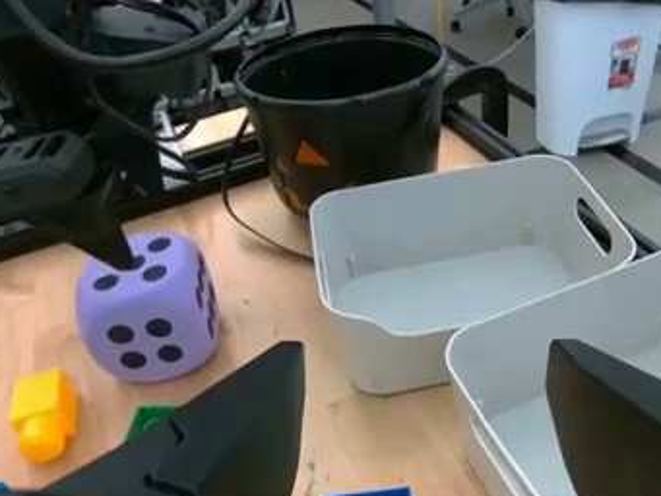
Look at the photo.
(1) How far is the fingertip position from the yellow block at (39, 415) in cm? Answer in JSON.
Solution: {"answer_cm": 36.8}
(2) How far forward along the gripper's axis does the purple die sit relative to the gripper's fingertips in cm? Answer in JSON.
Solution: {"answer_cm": 27.0}
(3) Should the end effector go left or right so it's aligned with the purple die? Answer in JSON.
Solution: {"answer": "left"}
